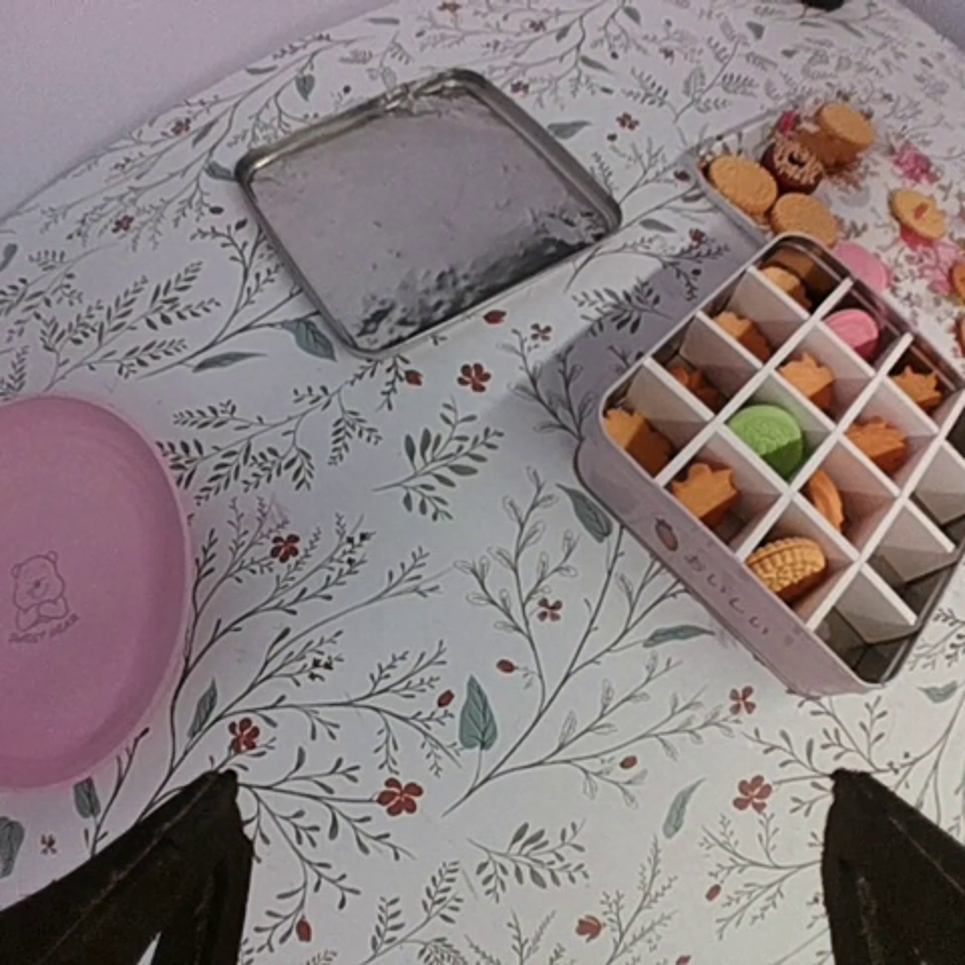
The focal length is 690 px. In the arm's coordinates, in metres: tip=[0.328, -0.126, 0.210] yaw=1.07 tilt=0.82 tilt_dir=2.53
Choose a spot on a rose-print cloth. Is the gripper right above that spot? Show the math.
Rose-print cloth: pixel (505, 752)
Where the gripper would land: (482, 757)
Offset right in the image: about 0.010 m
Offset up in the image: about 0.002 m
Image right, in the arm's axes = (cos(yaw), sin(yaw)) = (cos(1.07), sin(1.07)) = (0.480, 0.877)
Image up, in the arm's axes = (-sin(yaw), cos(yaw)) = (-0.877, 0.480)
Move = offset right * image right + offset up * image up = 0.010 * (0.480, 0.877) + 0.002 * (-0.877, 0.480) = (0.003, 0.010) m
Target = tip + move = (0.328, -0.126) + (0.003, 0.010) = (0.331, -0.116) m
Distance to move = sqrt(0.003^2 + 0.010^2) = 0.010 m
Lined up (within 0.02 m)? 0.010 < 0.02, so yes
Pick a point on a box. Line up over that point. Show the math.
Box: pixel (863, 604)
Where the gripper would land: (482, 757)
Offset right in the image: about 0.175 m
Offset up in the image: about 0.062 m
Image right, in the arm's axes = (cos(yaw), sin(yaw)) = (cos(1.07), sin(1.07)) = (0.480, 0.877)
Image up, in the arm's axes = (-sin(yaw), cos(yaw)) = (-0.877, 0.480)
Move = offset right * image right + offset up * image up = 0.175 * (0.480, 0.877) + 0.062 * (-0.877, 0.480) = (0.030, 0.183) m
Target = tip + move = (0.328, -0.126) + (0.030, 0.183) = (0.358, 0.057) m
Distance to move = sqrt(0.030^2 + 0.183^2) = 0.185 m
Lined up already (within 0.02 m)? 0.185 >= 0.02, so no
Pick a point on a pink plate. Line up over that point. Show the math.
Pink plate: pixel (41, 531)
Where the gripper would land: (482, 757)
Offset right in the image: about -0.231 m
Offset up in the image: about 0.091 m
Image right, in the arm's axes = (cos(yaw), sin(yaw)) = (cos(1.07), sin(1.07)) = (0.480, 0.877)
Image up, in the arm's axes = (-sin(yaw), cos(yaw)) = (-0.877, 0.480)
Move = offset right * image right + offset up * image up = -0.231 * (0.480, 0.877) + 0.091 * (-0.877, 0.480) = (-0.191, -0.159) m
Target = tip + move = (0.328, -0.126) + (-0.191, -0.159) = (0.137, -0.285) m
Distance to move = sqrt((-0.191)^2 + (-0.159)^2) = 0.249 m
Lined up already (within 0.02 m)? 0.249 >= 0.02, so no
